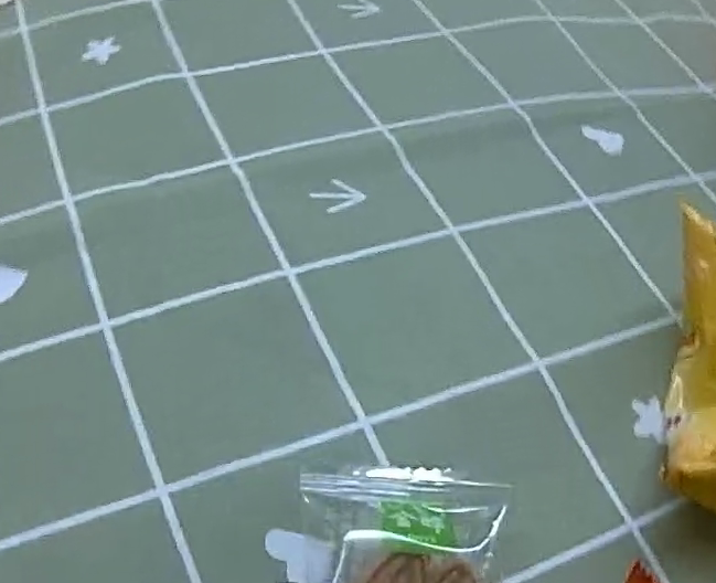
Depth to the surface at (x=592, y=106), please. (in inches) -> 11
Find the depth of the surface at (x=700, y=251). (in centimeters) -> 21
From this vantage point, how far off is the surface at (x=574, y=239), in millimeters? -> 245
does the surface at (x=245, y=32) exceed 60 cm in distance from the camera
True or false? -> false
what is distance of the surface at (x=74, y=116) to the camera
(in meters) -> 0.25
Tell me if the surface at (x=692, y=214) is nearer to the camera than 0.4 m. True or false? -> true
